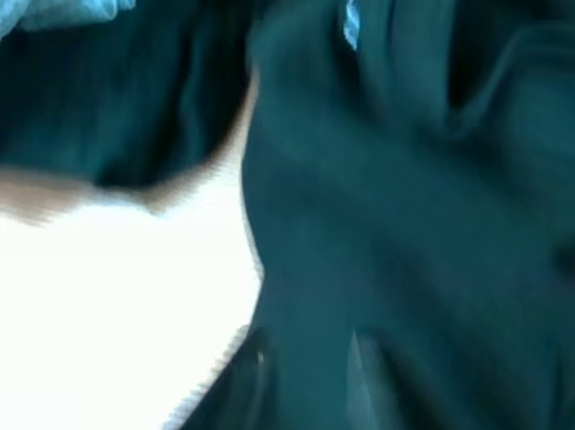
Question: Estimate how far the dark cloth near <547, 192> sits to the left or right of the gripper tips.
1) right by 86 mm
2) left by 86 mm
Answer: 1

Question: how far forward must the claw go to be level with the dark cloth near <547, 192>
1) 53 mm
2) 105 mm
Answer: 2

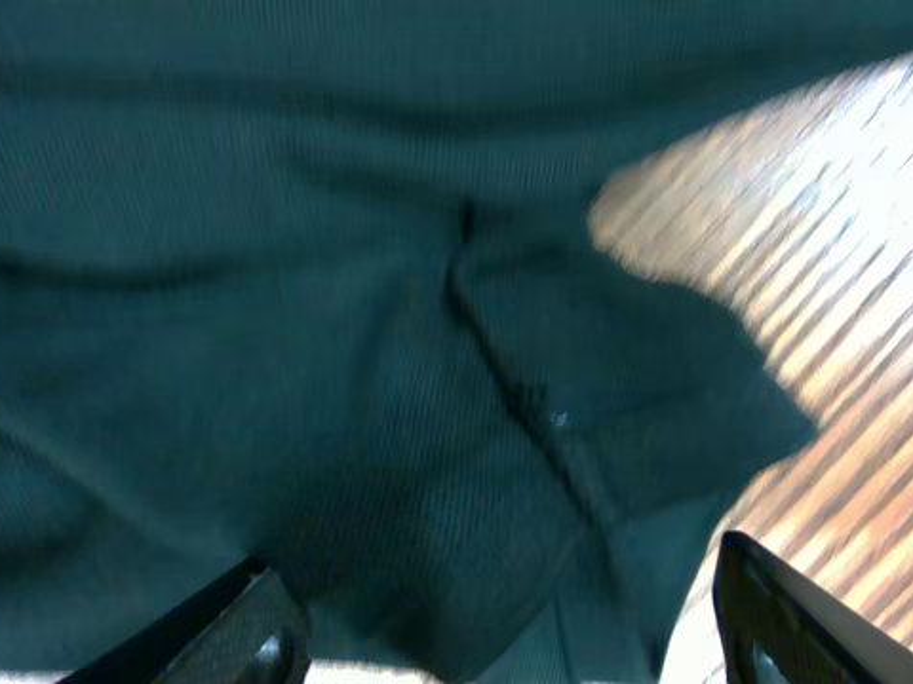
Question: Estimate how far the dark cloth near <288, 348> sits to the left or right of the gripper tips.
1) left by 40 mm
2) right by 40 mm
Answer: 1

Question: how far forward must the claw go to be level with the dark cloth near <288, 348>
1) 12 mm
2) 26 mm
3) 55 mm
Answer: 2

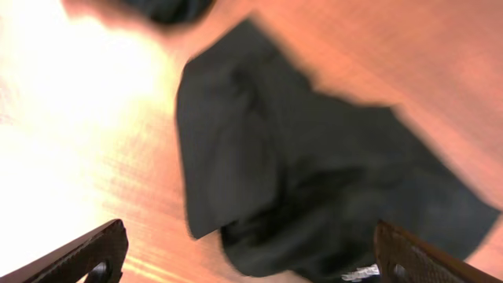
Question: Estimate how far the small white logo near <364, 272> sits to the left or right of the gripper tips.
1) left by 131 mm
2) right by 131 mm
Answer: 2

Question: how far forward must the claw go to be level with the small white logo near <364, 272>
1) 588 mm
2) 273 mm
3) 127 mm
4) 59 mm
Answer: 3

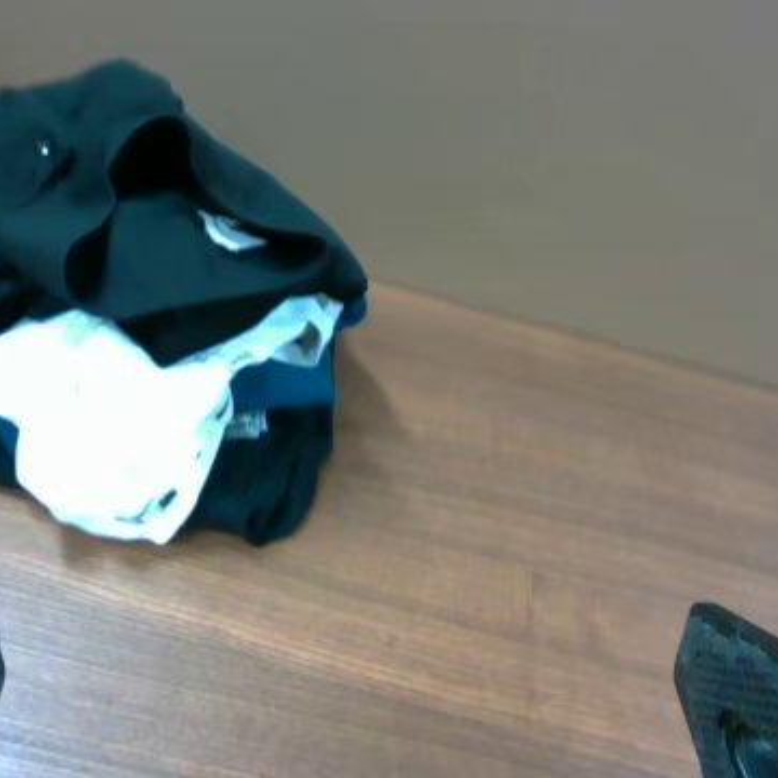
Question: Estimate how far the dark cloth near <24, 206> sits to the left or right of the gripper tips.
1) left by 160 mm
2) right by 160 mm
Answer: 1

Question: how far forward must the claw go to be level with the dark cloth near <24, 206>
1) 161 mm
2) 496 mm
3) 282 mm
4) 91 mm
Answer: 3

